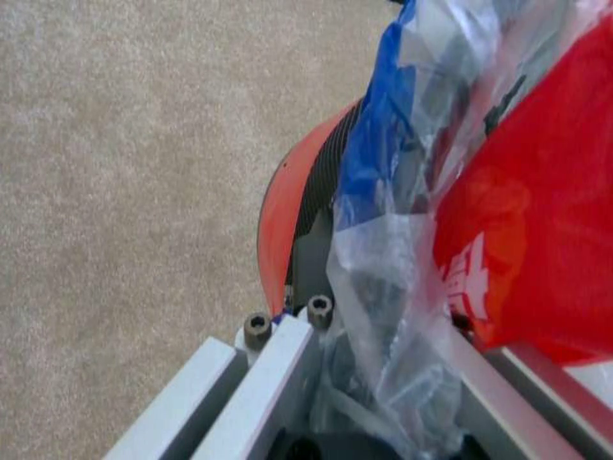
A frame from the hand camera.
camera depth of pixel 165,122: 540 millimetres.
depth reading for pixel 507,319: 84 millimetres.
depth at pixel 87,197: 453 millimetres.
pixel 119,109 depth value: 508 millimetres.
